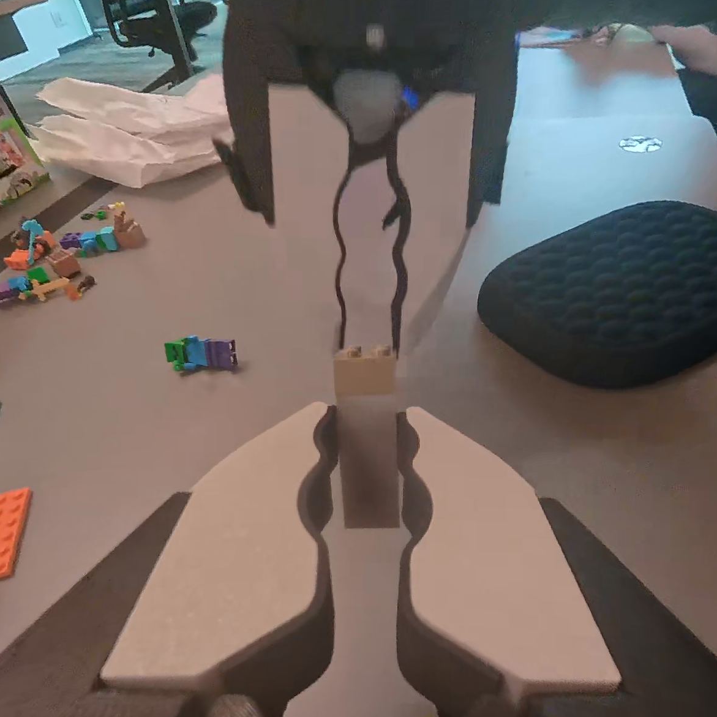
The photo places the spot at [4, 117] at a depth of 56.5 centimetres.
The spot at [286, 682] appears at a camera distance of 6.3 centimetres.
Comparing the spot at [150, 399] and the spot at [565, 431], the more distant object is the spot at [150, 399].
